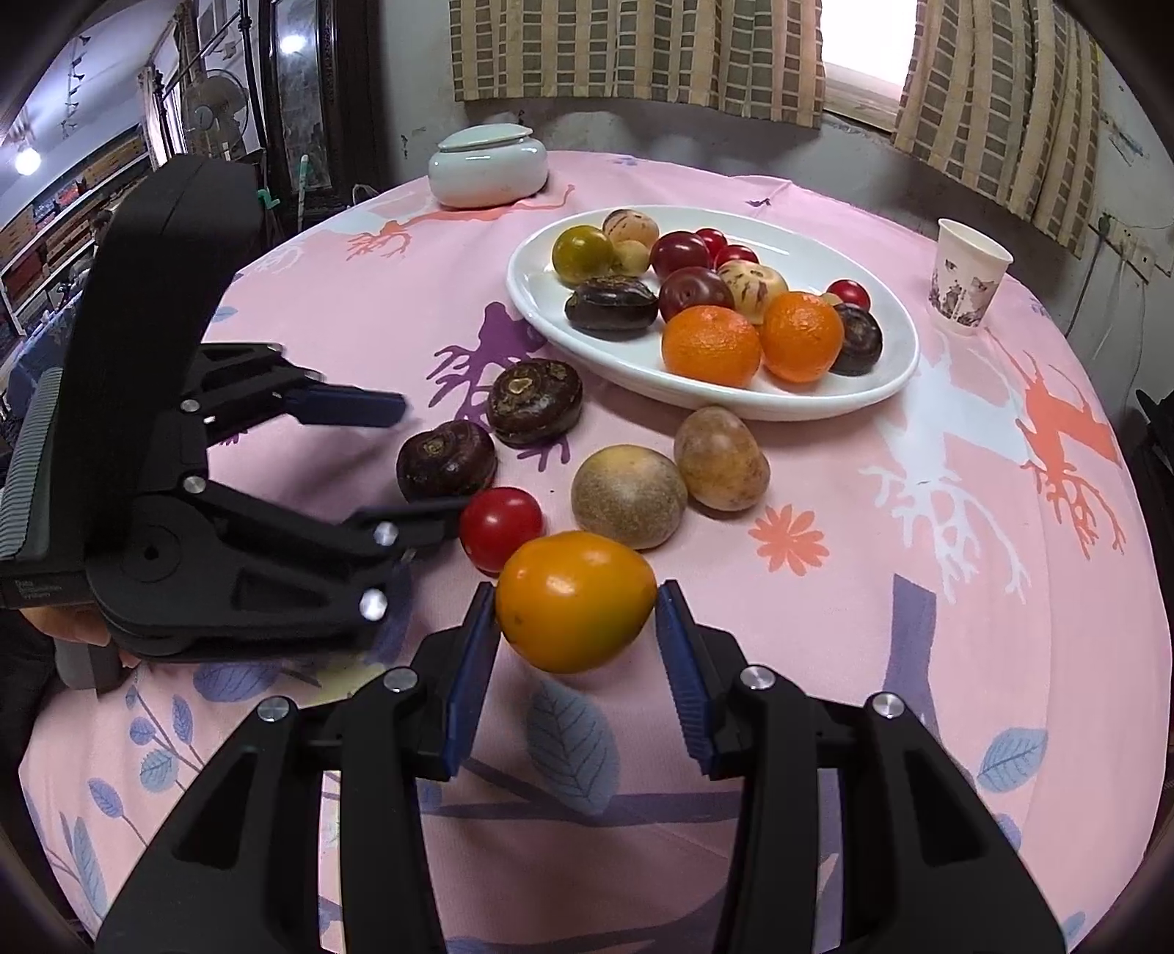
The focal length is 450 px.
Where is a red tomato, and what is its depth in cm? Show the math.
Position in the image: (503, 518)
Edge pixels: (465, 552), (531, 495)
Span in pixels = sqrt((531 - 465)^2 + (552 - 495)^2) = 87 px
Real span ≈ 3.1 cm
Distance = focal length * real span / span in pixels = 450 * 3.1 / 87 = 16.0 cm
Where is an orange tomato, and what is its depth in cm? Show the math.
Position in the image: (577, 594)
Edge pixels: (504, 565), (635, 636)
Span in pixels = sqrt((635 - 504)^2 + (636 - 565)^2) = 149 px
Real span ≈ 3.7 cm
Distance = focal length * real span / span in pixels = 450 * 3.7 / 149 = 11.2 cm
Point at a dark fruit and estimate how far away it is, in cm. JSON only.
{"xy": [454, 459], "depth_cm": 17.0}
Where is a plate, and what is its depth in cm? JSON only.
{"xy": [808, 266], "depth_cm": 28.5}
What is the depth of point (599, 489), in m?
0.155
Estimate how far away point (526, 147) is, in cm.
39.2
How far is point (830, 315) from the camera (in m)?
0.181
